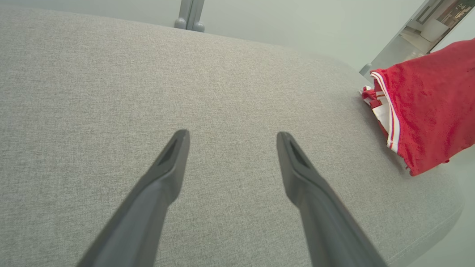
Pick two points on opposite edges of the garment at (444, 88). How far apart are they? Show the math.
Physical size ≈ 17.1 cm
Edges: (432, 52), (465, 148)
Size in pixels = √((465 − 432)² + (148 − 52)²) = 102 px
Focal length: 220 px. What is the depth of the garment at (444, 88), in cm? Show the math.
Depth = focal length × physical size / size in pixels = 220 × 17.1 / 102 = 36.9 cm
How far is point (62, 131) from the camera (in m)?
0.21
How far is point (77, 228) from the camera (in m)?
0.17
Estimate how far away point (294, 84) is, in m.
0.41
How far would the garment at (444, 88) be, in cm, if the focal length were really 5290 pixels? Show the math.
Depth = focal length × physical size / size in pixels = 5290 × 17.1 / 102 = 886.9 cm
